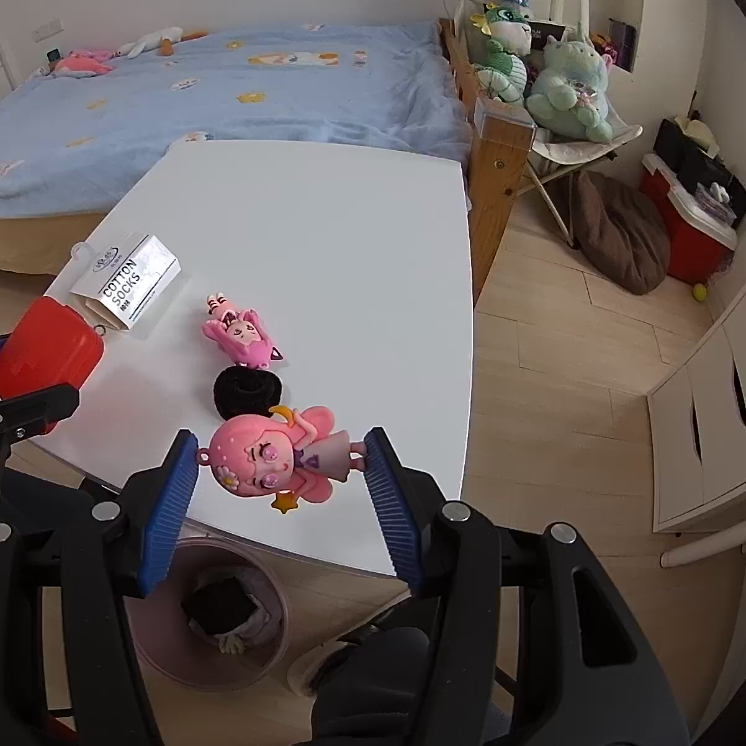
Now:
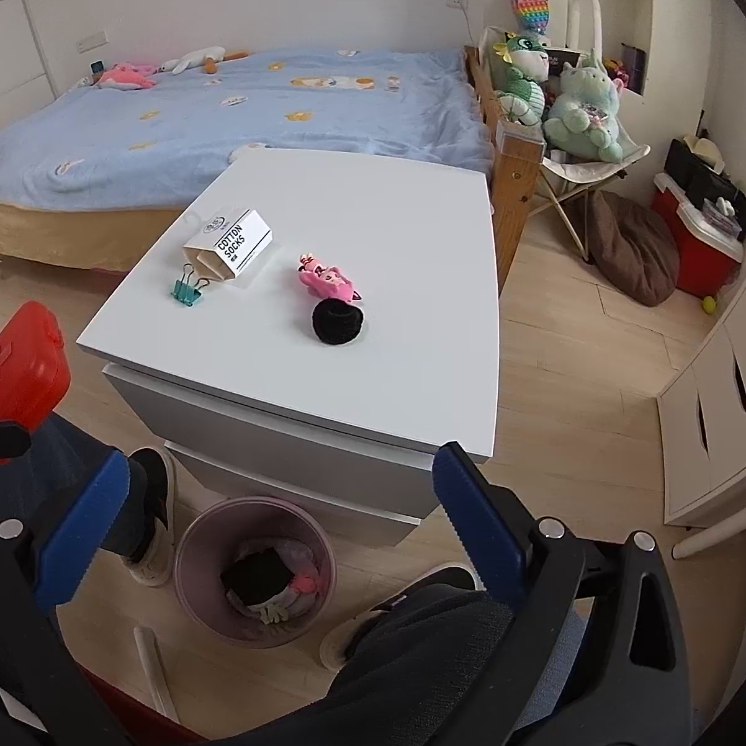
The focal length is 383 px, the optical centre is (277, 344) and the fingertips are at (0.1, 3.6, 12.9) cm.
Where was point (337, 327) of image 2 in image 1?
[245, 407]
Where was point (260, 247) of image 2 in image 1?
[163, 284]
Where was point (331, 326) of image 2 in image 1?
[237, 405]
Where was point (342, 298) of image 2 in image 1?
[254, 363]
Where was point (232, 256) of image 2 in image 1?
[122, 303]
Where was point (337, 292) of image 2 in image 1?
[247, 355]
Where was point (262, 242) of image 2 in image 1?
[164, 277]
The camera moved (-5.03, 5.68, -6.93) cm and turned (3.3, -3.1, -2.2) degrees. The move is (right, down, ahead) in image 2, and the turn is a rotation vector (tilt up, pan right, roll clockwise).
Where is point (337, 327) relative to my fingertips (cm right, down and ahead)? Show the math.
Same point in image 1: (245, 407)
Lens distortion: small
With the camera's turn undone = (245, 407) rotated by (-3.3, 3.1, 2.2) degrees = (263, 429)
Shift in y = 429 - 327 = 102 px
Pixels from centre = 429 - 344 = 85 px
Depth = (focal length · move down - pixels from centre · move ahead) / shift = (383 · 5.68 - 85 · (-6.93)) / 102 = (2175.44 - (-589.05)) / 102 = 2764.49 / 102 = 27.1 cm
Right of the camera = (x - centre x) · depth / focal length = (337 - 277) · 27.1 / 383 = 4.2 cm
Down from the camera = (y - centre y) · depth / focal length = (327 - 344) · 27.1 / 383 = -1.2 cm
Offset = (right, down, depth) - fingertips = (4.2, -1.2, 27.1) - (0.1, 3.6, 12.9) = (4.1, -4.8, 14.2) cm
Between the fingers? no
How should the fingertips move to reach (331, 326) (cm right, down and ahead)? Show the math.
Same point in image 1: (237, 405)
Lens distortion: small
With the camera's turn undone = (237, 405) rotated by (-3.3, 3.1, 2.2) degrees = (255, 426)
Shift in y = 426 - 326 = 100 px
Pixels from centre = 426 - 344 = 82 px
Depth = (focal length · move down - pixels from centre · move ahead) / shift = (383 · 5.68 - 82 · (-6.93)) / 100 = (2175.44 - (-568.26)) / 100 = 2743.7 / 100 = 27.4 cm
Right of the camera = (x - centre x) · depth / focal length = (331 - 277) · 27.4 / 383 = 3.9 cm
Down from the camera = (y - centre y) · depth / focal length = (326 - 344) · 27.4 / 383 = -1.3 cm
Offset = (right, down, depth) - fingertips = (3.9, -1.3, 27.4) - (0.1, 3.6, 12.9) = (3.8, -4.9, 14.5) cm
Between the fingers? no
